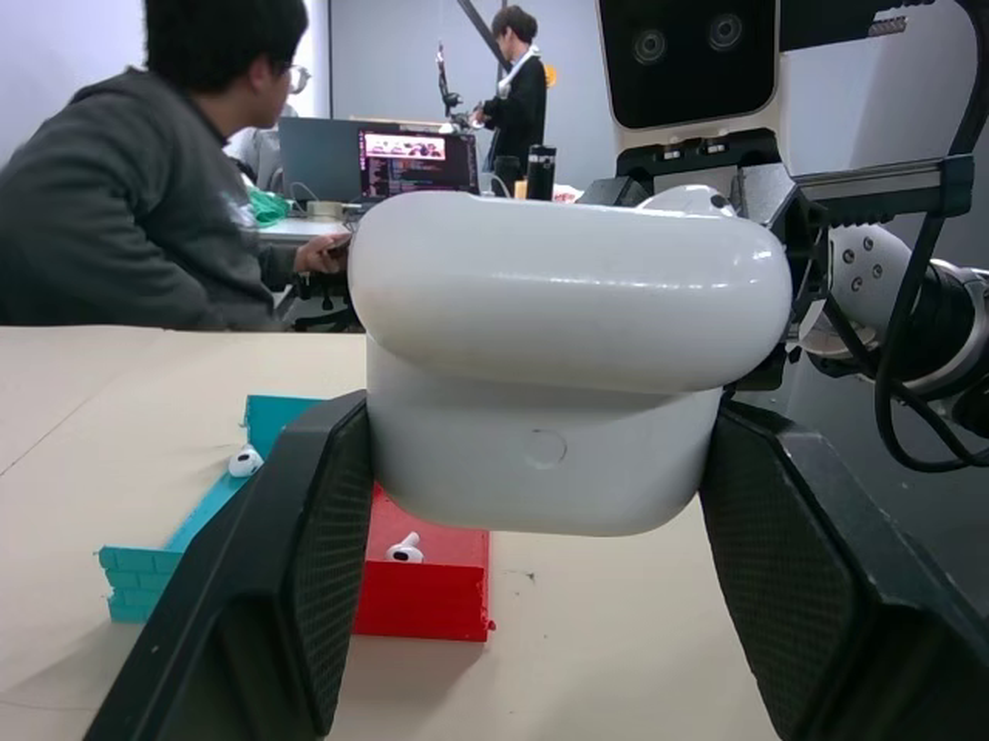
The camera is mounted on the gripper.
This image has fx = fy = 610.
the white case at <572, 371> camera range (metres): 0.077
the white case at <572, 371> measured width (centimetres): 4.9
